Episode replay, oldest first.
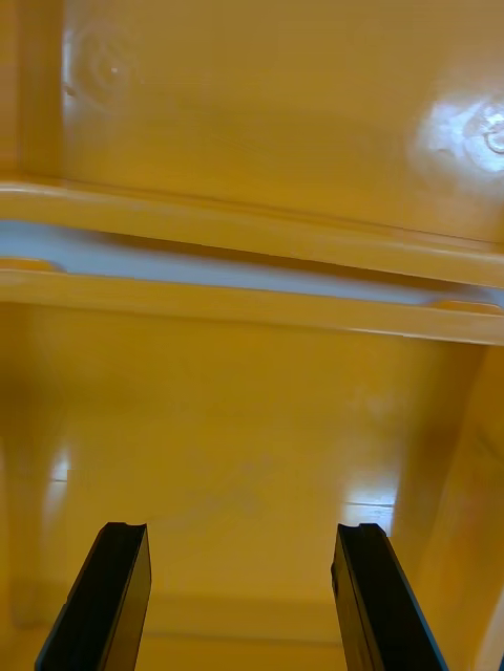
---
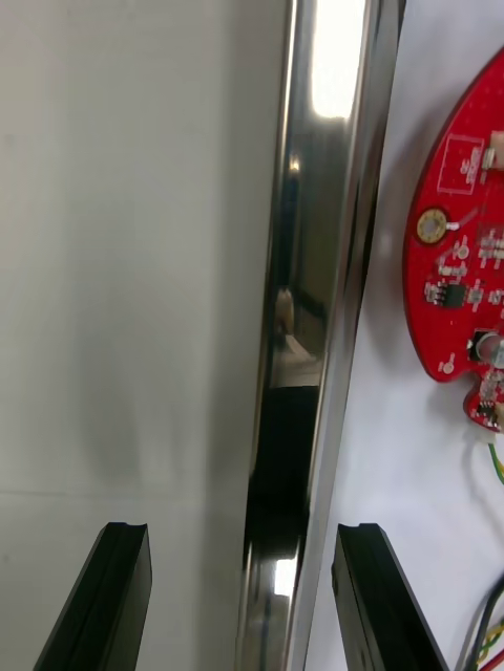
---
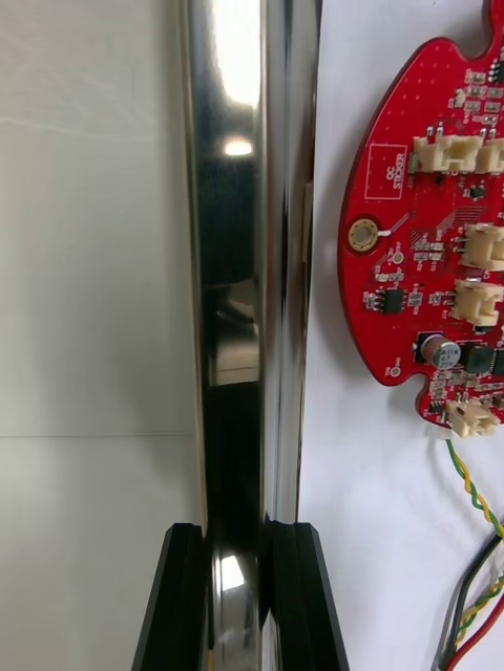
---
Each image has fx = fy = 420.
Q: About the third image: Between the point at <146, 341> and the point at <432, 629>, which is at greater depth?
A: The point at <432, 629>
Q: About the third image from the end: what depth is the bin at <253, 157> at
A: 22.0 cm
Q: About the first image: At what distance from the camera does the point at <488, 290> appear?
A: 22.8 cm
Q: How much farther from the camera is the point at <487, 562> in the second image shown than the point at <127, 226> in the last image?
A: 3.3 cm
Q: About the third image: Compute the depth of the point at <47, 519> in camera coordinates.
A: 11.4 cm
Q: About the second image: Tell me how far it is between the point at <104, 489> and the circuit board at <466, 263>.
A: 10.8 cm
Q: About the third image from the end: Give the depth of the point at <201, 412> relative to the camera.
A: 26.4 cm
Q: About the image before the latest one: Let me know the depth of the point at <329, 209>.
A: 6.3 cm
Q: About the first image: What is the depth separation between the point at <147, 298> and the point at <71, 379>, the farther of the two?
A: 8.0 cm
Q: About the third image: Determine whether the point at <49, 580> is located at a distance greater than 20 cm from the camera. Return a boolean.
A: False
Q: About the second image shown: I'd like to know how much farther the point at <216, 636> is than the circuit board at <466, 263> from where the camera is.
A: 5.4 cm
